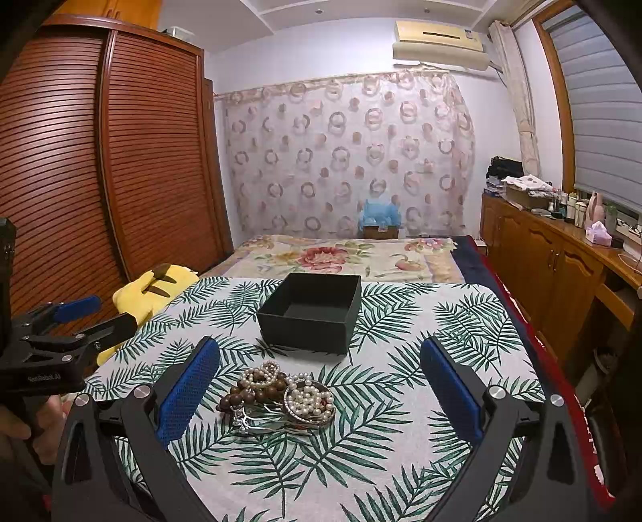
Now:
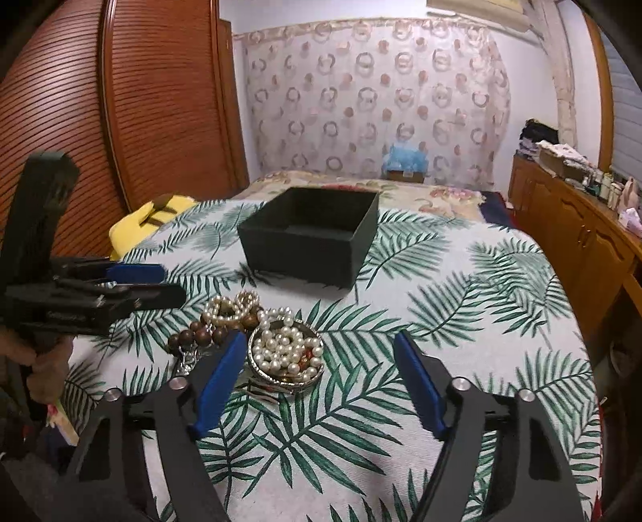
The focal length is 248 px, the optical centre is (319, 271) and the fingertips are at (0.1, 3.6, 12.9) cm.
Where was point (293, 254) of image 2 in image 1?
[303, 334]
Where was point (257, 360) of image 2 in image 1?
[291, 409]
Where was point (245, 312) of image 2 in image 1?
[274, 378]
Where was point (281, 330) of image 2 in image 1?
[303, 388]
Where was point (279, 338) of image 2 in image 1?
[303, 393]
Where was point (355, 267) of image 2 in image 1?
[348, 338]
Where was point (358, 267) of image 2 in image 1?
[350, 337]
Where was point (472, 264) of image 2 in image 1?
[437, 322]
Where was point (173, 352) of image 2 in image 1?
[224, 410]
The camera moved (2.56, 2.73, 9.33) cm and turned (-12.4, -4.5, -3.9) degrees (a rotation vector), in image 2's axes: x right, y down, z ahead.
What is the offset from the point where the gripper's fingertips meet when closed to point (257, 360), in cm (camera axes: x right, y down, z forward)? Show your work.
In image 1: (291, 409)
Lens distortion: noticeable, but triangulation still works here
Without the rotation = (291, 409) rotated by (12.4, 4.5, 3.9) degrees = (306, 343)
Shift in x = 306 - 257 = 49 px
Pixels from centre = 306 - 319 = -13 px
Depth = (focal length × move right - pixels from centre × move ahead) / shift = (248 × 2.56 - (-13) × 9.33) / 49 = (634.88 - (-121.29)) / 49 = 756.17 / 49 = 15.4 cm
Right of the camera ≈ -4.2 cm
Down from the camera ≈ 6.0 cm
Offset = (right, down, depth) - fingertips = (-4.2, 6.0, 15.4) - (0.1, 3.6, 12.9) = (-4.3, 2.4, 2.5) cm
Would closing now pinch that exact spot? no
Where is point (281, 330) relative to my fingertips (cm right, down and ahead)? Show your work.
In image 1: (303, 388)
Lens distortion: small
Without the rotation = (303, 388) rotated by (12.4, 4.5, 3.9) degrees = (317, 327)
Shift in x = 317 - 281 = 36 px
Pixels from centre = 317 - 319 = -2 px
Depth = (focal length × move right - pixels from centre × move ahead) / shift = (248 × 2.56 - (-2) × 9.33) / 36 = (634.88 - (-18.66)) / 36 = 653.54 / 36 = 18.2 cm
Right of the camera ≈ -2.9 cm
Down from the camera ≈ 4.5 cm
Offset = (right, down, depth) - fingertips = (-2.9, 4.5, 18.2) - (0.1, 3.6, 12.9) = (-3.0, 0.9, 5.3) cm
Would closing now pinch that exact spot? no
